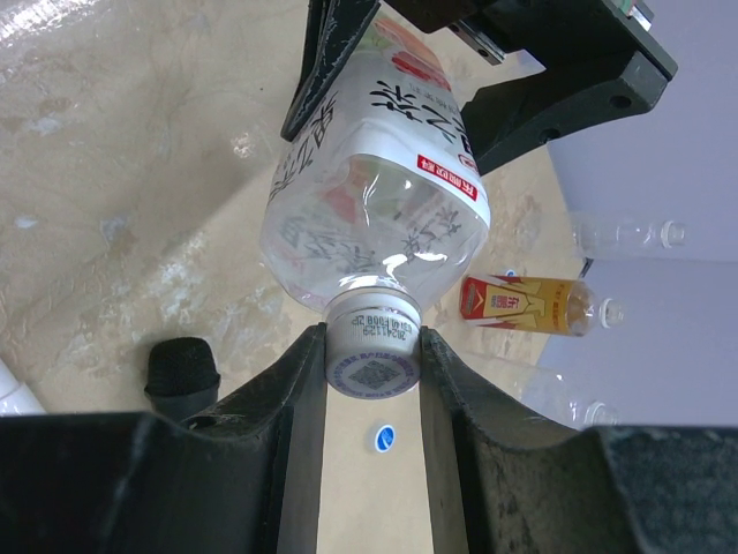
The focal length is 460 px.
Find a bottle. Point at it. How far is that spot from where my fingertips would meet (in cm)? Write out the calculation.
Where the fingertips would meet: at (373, 338), depth ≈ 14.9 cm
Bottle: at (557, 306), depth ≈ 48.2 cm
Ahead = object depth − fingertip depth = 48.2 − 14.9 = 33.3 cm
Right of the fingertips ≈ 19.3 cm
Down from the fingertips ≈ 0.6 cm
Straight-line distance = √(ahead² + right² + down²) = √(33.3² + 19.3² + 0.6²) = 38.5 cm
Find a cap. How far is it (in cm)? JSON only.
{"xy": [373, 339], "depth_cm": 13.2}
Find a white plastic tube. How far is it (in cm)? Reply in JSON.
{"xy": [19, 401], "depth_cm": 25.2}
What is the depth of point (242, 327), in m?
0.373
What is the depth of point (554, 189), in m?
0.737
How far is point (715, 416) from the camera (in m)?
0.583
